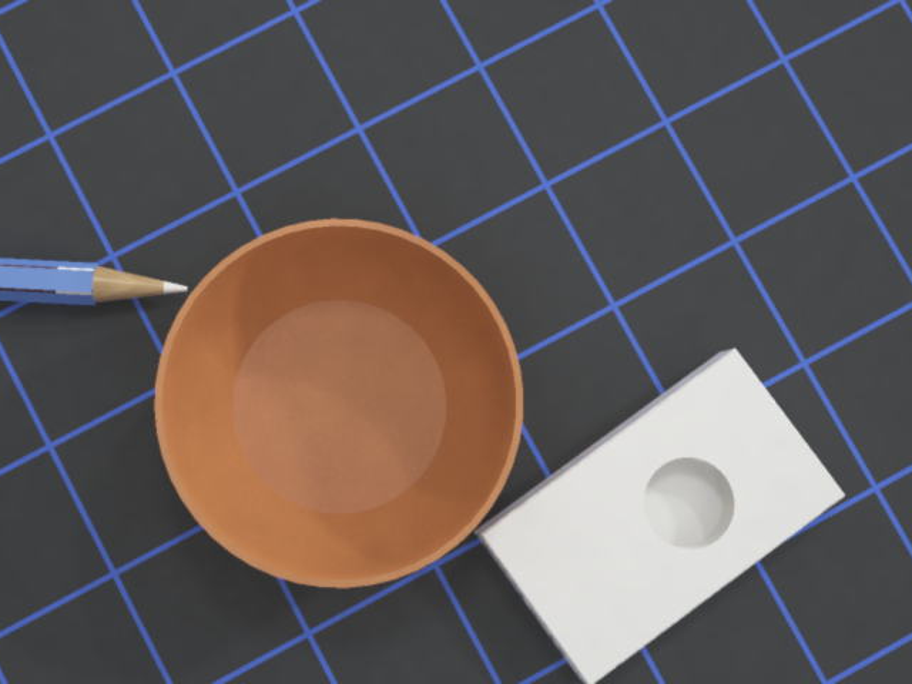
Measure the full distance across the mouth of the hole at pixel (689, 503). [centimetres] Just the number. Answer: 2.2
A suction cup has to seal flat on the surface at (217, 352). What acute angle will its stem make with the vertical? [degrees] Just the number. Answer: 54
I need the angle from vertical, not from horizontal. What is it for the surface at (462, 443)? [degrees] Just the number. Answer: 38
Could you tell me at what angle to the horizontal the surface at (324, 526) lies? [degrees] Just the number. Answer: 49
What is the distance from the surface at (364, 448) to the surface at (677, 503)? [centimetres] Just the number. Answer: 7.8
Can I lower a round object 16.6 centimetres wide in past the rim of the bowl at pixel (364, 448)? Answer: no
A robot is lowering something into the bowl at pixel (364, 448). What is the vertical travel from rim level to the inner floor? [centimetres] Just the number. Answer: 3.0
